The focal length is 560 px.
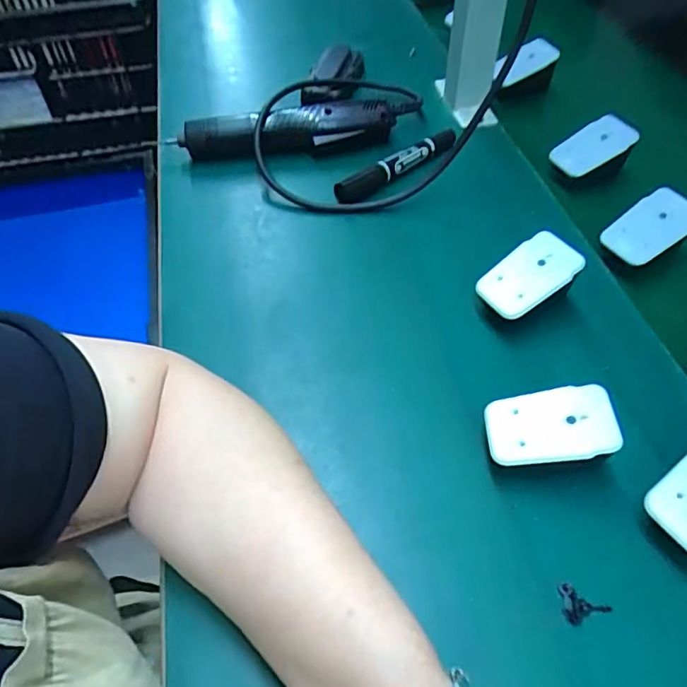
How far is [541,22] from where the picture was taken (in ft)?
1.911

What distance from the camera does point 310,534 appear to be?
23.4cm

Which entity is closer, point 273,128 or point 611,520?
point 611,520

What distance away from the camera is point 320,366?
0.389 meters

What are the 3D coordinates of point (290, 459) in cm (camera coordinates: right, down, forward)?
(-2.5, 5.5, 26.4)

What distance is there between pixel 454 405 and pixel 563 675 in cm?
16.0

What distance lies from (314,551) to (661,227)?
0.366 metres

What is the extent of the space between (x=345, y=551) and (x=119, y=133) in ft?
2.766

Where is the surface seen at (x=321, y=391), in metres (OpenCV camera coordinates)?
(-0.015, 0.033, 0.375)

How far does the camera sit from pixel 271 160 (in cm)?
53.7

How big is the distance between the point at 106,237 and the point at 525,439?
33.73 inches

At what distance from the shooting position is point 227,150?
52.6 centimetres

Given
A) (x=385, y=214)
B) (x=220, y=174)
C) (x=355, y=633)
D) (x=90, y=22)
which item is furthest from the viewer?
(x=90, y=22)

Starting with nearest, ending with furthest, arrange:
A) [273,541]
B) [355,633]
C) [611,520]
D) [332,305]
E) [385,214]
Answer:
[355,633]
[273,541]
[611,520]
[332,305]
[385,214]

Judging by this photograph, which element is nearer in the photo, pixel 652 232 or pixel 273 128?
pixel 652 232

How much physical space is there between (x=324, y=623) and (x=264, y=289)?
0.271 m

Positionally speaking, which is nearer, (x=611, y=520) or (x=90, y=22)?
(x=611, y=520)

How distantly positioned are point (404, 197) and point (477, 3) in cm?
19.1

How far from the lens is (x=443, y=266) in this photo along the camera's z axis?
0.444m

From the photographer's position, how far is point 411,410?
0.370 metres

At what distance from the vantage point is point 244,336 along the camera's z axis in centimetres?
41.1

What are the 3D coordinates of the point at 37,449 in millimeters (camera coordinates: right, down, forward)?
(-117, 40, 212)

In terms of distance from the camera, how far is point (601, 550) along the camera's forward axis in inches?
11.83
